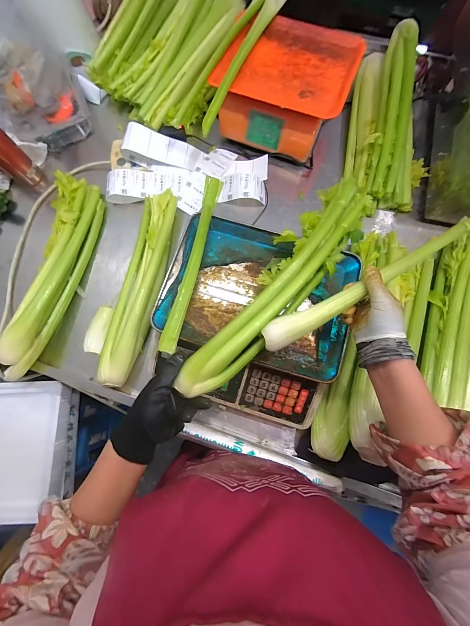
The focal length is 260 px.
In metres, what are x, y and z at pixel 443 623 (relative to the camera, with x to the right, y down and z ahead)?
(0.143, 0.212, 0.176)

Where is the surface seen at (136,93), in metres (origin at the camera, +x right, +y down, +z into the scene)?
(-0.236, -0.529, 0.620)

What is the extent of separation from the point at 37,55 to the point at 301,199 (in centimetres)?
66.7

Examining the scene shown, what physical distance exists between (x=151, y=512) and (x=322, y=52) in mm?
869

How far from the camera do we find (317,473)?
437 mm

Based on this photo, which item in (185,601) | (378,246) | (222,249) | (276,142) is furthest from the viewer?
(276,142)

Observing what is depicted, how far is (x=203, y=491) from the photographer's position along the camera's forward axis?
0.253 m

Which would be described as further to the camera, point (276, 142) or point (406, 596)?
point (276, 142)

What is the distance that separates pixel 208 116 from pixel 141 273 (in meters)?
0.336

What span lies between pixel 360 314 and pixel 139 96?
0.712 m

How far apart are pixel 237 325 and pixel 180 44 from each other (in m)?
0.717

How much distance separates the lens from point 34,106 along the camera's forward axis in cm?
56.6

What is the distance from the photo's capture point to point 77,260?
1.862ft

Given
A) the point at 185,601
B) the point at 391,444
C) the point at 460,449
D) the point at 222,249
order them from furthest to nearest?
the point at 222,249 > the point at 391,444 > the point at 460,449 > the point at 185,601

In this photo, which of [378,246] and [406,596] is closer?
[406,596]

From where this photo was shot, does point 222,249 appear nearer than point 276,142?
Yes

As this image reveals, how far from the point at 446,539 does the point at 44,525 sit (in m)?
0.421

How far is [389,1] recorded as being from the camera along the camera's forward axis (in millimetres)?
1042

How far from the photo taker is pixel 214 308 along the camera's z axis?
18.00 inches

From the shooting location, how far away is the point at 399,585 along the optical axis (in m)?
0.192

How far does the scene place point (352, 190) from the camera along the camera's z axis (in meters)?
0.409

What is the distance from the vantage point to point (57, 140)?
0.640 metres

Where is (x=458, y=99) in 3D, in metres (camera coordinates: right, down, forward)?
(0.501, -0.479, 0.578)
